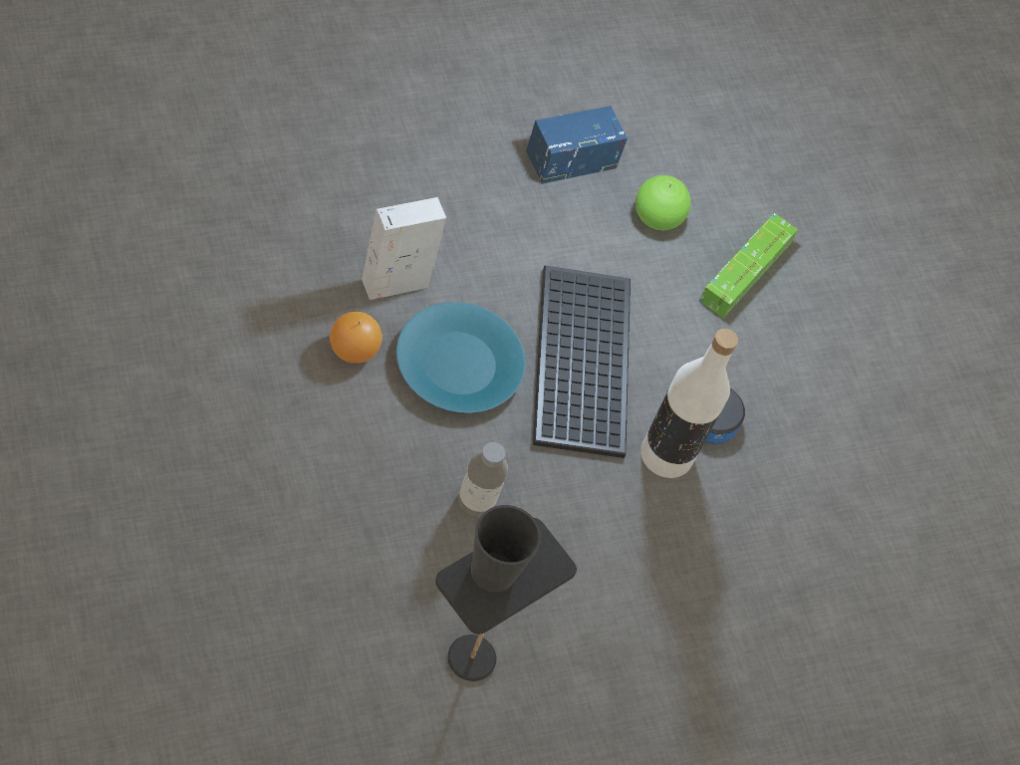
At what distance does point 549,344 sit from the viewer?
2679mm

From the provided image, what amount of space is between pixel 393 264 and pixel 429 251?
0.053 m

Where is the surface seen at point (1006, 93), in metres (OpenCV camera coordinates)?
(0.827, -0.482, 3.132)

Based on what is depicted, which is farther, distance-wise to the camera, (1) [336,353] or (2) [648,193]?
(2) [648,193]

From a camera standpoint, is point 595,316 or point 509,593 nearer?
point 509,593

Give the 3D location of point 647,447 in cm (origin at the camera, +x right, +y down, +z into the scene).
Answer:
(19.1, 9.0, 259.8)

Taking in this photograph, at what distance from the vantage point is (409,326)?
8.684 feet

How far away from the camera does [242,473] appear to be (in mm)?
2498

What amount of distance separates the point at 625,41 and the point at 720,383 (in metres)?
0.814

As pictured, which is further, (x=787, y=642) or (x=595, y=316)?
(x=595, y=316)

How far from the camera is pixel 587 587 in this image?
2504 mm

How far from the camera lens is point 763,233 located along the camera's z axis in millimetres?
2828

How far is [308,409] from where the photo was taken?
101.10 inches

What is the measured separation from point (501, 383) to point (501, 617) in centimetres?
53.1

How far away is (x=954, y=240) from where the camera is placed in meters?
2.941

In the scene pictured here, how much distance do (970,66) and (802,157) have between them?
1.301 ft

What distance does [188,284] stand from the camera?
2.639 m

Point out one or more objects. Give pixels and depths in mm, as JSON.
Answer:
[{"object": "box", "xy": [576, 144], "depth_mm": 2804}, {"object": "plate", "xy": [460, 357], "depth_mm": 2654}]
